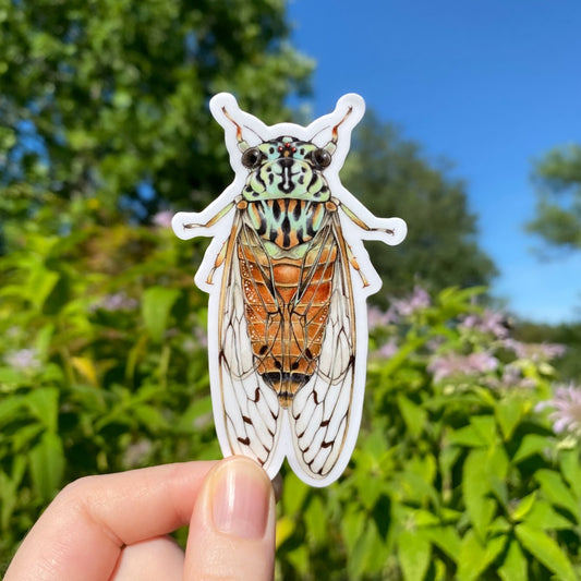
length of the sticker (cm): 7.7
